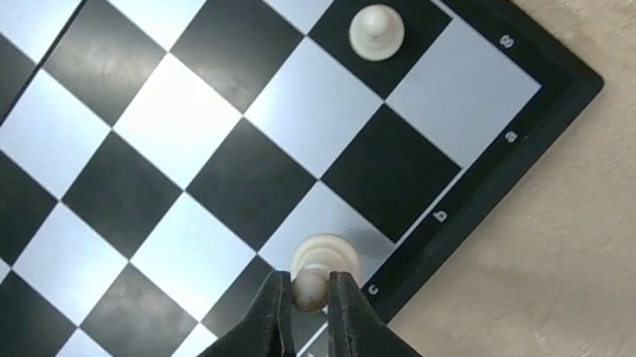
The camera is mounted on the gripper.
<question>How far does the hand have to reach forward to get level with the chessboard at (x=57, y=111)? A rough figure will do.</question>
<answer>Around 72 mm to go.</answer>
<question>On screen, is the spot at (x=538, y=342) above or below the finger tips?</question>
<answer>The spot at (x=538, y=342) appears below the finger tips in the frame.</answer>
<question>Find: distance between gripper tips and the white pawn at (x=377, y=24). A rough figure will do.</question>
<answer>The white pawn at (x=377, y=24) is 78 mm away.</answer>
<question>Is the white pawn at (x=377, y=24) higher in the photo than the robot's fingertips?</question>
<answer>Yes.</answer>
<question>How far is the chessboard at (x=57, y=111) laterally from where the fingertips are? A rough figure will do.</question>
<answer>85 mm left or so.</answer>
